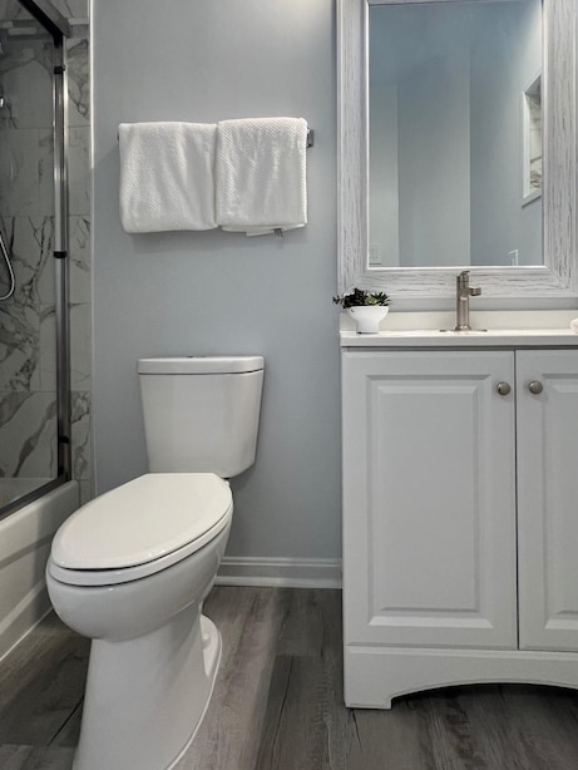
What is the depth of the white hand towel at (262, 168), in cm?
178.5
